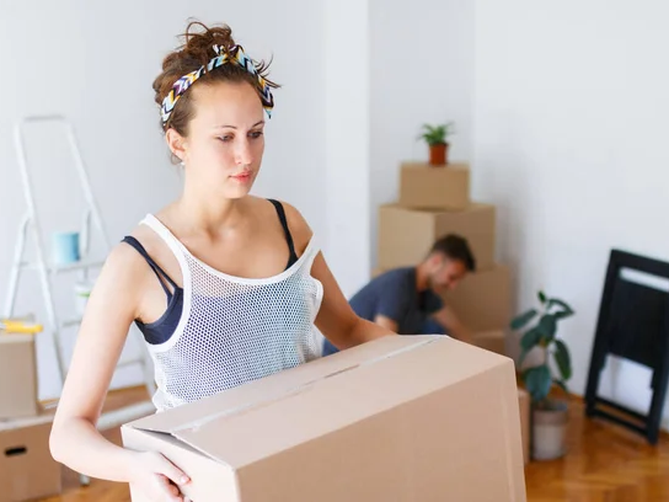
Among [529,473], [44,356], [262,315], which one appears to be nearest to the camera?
[262,315]

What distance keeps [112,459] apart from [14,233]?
3094mm

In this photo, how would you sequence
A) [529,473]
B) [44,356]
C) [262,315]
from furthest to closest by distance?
[44,356] → [529,473] → [262,315]

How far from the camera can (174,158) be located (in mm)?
1593

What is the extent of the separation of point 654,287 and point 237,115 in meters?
2.82

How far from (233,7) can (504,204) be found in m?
1.57

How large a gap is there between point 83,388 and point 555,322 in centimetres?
264

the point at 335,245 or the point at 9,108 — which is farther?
the point at 335,245

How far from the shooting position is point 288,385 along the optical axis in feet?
4.19

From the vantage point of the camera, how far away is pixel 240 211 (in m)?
1.51

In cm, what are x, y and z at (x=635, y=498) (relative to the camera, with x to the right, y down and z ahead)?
(104, 86, 326)

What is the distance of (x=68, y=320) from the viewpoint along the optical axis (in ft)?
13.0

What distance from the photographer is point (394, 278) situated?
3425 mm

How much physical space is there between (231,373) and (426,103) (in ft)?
10.4

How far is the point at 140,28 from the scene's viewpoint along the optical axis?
4.16 meters

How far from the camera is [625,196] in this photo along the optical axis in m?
3.84

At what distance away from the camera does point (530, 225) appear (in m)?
4.33

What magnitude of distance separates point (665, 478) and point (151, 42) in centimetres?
279

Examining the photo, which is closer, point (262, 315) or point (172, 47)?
point (262, 315)

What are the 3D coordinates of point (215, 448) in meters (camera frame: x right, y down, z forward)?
(-0.13, 0.22, 1.05)

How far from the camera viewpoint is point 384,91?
4298 mm

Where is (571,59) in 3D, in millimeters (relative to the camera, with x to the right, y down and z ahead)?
(1009, -815, 4004)
